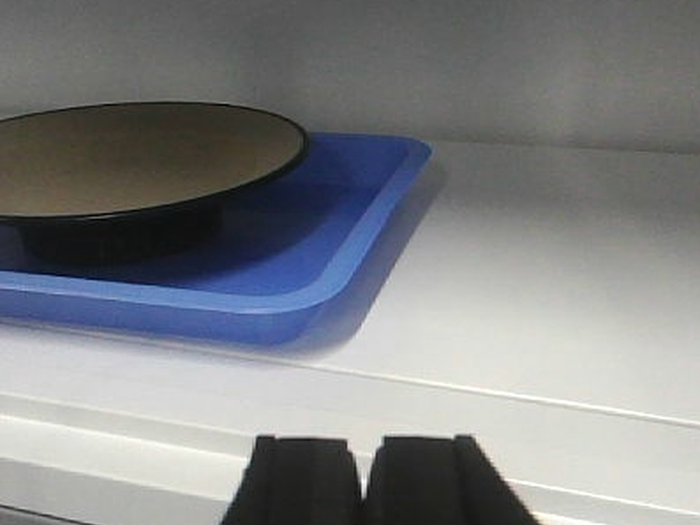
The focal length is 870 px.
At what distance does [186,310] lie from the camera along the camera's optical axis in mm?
370

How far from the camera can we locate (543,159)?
0.637 meters

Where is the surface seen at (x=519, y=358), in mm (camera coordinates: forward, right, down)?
(377, 73, 42)

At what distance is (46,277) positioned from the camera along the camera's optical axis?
1.299 feet

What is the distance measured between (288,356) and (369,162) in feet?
0.753

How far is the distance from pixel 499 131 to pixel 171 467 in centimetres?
43.5

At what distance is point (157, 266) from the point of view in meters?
0.471

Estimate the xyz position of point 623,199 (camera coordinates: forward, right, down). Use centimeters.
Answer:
(55.1, 17.3, -4.0)

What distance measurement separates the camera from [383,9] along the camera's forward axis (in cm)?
67.2

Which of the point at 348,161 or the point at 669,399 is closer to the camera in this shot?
the point at 669,399

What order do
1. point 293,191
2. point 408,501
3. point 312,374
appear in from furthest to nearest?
point 293,191, point 312,374, point 408,501

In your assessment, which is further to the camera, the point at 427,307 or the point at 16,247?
the point at 16,247

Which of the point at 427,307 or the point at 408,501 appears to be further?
the point at 427,307

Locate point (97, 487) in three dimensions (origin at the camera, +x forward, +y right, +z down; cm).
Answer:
(32.1, -9.2, 8.2)

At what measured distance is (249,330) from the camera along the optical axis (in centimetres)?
37.6

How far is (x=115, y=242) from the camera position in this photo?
469mm

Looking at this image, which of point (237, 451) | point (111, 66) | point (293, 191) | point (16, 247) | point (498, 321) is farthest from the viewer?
point (111, 66)

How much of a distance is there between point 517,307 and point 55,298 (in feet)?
0.700

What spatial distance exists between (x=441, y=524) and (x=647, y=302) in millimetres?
355

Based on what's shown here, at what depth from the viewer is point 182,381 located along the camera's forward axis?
1.209 ft

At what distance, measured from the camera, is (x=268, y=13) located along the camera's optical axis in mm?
704

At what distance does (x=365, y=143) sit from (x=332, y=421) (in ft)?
0.956

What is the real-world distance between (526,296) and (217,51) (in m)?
0.407
